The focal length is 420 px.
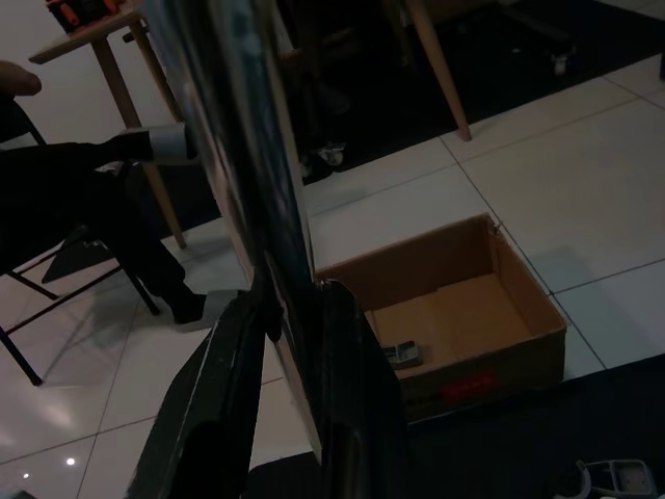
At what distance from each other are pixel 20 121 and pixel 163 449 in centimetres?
139.0

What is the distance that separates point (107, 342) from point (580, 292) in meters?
1.161

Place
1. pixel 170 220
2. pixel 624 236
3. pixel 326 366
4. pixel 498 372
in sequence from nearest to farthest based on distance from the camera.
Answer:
pixel 326 366 < pixel 498 372 < pixel 624 236 < pixel 170 220

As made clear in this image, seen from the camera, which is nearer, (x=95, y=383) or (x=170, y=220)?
(x=95, y=383)

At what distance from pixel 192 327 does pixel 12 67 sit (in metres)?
0.823

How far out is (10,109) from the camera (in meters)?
1.102

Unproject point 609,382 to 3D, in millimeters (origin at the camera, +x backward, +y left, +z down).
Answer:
(-652, -426, 211)

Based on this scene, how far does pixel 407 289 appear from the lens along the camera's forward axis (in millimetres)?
887

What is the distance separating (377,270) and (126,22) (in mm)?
852

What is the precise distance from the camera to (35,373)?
1127 millimetres

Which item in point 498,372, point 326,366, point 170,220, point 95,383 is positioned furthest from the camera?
point 170,220

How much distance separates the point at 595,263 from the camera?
82.2 centimetres

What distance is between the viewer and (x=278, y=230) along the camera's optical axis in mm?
80

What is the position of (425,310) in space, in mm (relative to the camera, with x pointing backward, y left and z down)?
(-862, -185, 132)

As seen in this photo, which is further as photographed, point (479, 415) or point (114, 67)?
point (114, 67)

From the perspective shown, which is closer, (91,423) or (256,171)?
(256,171)

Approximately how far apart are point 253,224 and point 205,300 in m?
1.035

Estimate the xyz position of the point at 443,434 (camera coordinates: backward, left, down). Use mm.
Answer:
(-681, -175, 305)

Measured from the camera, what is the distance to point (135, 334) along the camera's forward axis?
1.136m

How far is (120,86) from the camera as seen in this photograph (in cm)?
115.3

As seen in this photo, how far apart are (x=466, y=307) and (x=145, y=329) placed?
841 millimetres

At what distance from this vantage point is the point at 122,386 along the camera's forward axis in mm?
1019

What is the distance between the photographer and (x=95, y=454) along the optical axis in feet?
2.970
